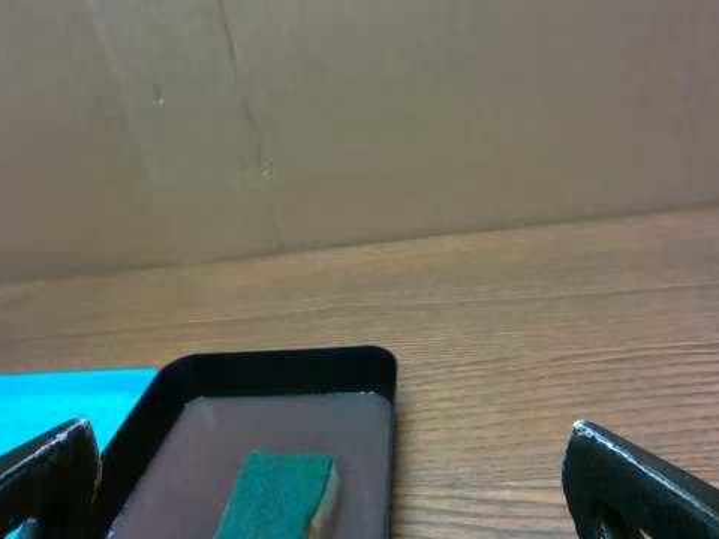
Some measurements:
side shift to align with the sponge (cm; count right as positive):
-2.6
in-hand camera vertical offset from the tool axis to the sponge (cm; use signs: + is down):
+15.5
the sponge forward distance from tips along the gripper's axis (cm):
11.2
